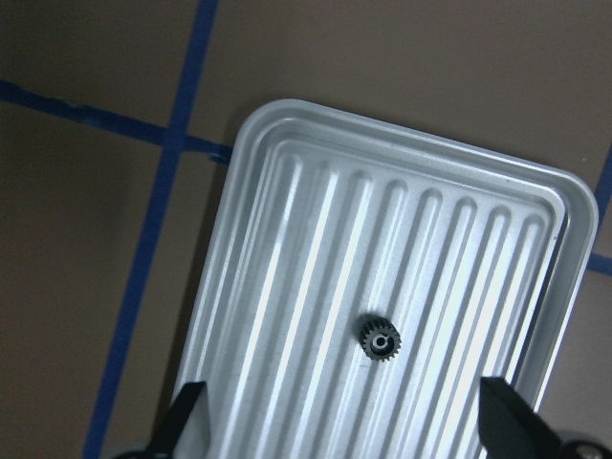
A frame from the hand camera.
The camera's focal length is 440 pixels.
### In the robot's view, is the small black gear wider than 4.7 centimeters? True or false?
False

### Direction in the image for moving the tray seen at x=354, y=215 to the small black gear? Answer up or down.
down

